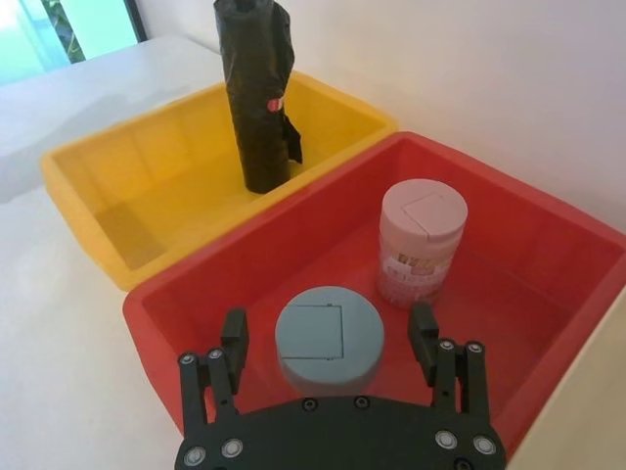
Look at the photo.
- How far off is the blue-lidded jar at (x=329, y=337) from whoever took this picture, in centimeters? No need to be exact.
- 17 cm
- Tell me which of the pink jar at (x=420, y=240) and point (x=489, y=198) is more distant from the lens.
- point (x=489, y=198)
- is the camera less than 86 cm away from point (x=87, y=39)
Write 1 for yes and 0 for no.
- 0
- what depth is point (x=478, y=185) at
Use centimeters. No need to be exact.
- 26 cm
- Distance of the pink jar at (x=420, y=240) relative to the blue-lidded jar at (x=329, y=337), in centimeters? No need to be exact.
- 8 cm
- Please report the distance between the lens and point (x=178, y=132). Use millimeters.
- 358 mm
